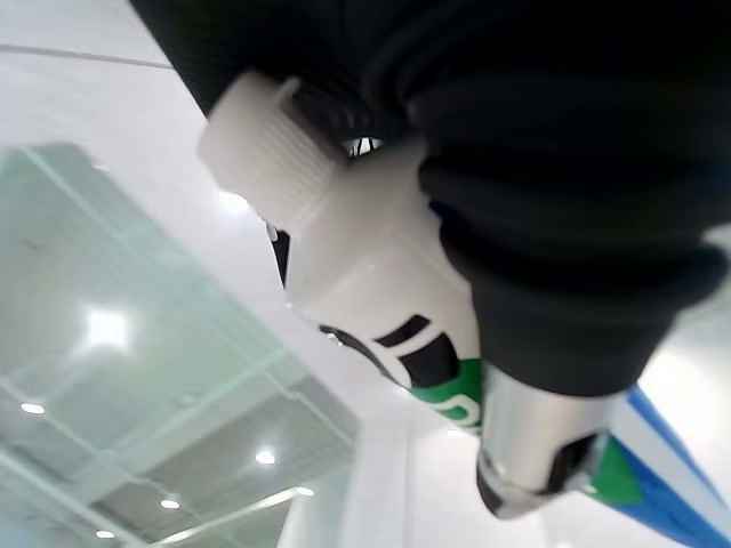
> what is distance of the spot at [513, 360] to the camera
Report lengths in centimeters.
6.6 centimeters.
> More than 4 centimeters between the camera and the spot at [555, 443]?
Yes.
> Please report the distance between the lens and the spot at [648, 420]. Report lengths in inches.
3.3 inches.
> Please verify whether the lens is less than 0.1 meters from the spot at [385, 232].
Yes.
